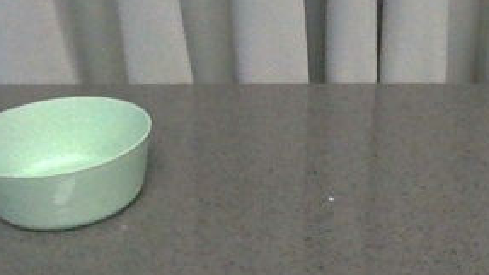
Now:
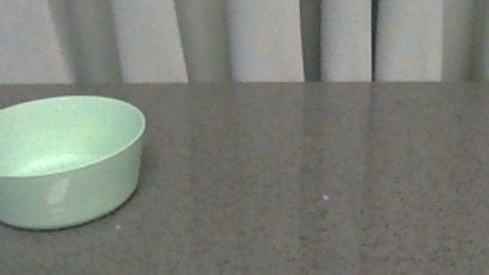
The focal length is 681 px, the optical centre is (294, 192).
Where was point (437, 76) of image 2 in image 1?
[442, 77]
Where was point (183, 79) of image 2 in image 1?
[188, 80]
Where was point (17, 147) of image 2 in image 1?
[24, 148]
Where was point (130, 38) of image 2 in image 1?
[135, 39]
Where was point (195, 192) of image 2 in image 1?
[200, 193]
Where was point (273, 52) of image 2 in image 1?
[278, 53]
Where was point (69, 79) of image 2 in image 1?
[74, 80]
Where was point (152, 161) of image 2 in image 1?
[157, 162]
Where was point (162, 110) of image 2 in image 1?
[167, 111]
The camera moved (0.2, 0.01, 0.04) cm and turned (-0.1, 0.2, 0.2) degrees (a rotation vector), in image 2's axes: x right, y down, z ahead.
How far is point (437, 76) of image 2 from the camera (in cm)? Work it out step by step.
Same point in image 1: (442, 77)
Lens distortion: small
Corrected for the turn = (442, 77) rotated by (0.1, -0.2, -0.2) degrees = (439, 75)
Shift in x = 439 − 437 = 2 px, too small to triangulate
Depth ≈ 62.6 cm
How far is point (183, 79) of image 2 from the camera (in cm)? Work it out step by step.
Same point in image 1: (188, 80)
Lens distortion: small
Corrected for the turn = (188, 80) rotated by (0.1, -0.2, -0.2) degrees = (185, 79)
Shift in x = 185 − 183 = 2 px, too small to triangulate
Depth ≈ 63.5 cm
